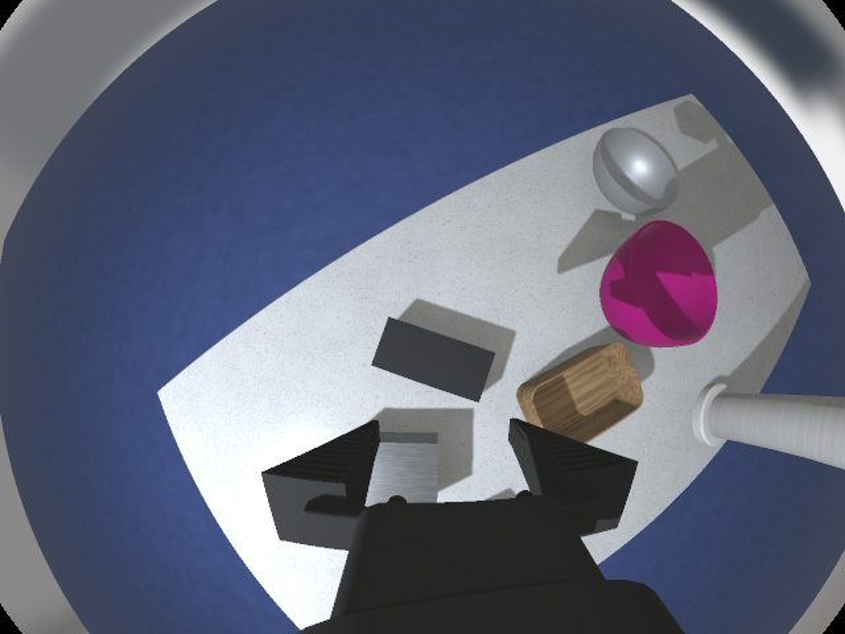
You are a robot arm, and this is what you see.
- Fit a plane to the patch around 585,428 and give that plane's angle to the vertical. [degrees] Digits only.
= 2
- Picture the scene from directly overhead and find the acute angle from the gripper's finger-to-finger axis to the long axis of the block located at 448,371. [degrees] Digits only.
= 19
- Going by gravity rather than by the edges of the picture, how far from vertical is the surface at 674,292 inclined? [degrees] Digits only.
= 15
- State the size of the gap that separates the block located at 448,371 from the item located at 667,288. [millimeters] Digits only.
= 140
